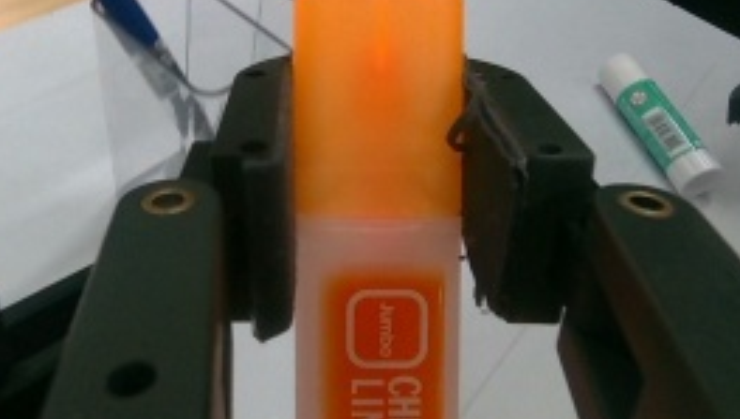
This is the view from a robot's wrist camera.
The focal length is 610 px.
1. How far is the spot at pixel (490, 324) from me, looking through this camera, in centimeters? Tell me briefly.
The depth of the spot at pixel (490, 324) is 27.0 cm.
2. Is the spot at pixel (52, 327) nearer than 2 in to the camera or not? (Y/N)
N
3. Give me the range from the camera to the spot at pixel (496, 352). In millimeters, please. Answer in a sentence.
Seen from the camera, the spot at pixel (496, 352) lies at a depth of 262 mm.
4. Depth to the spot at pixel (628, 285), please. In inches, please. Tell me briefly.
The spot at pixel (628, 285) sits 2.6 in from the camera.
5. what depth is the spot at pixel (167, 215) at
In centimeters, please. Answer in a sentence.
The range from the camera to the spot at pixel (167, 215) is 7.1 cm.
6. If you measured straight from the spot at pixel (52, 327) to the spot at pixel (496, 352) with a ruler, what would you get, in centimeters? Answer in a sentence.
The segment joining the spot at pixel (52, 327) and the spot at pixel (496, 352) has a length of 21.6 cm.
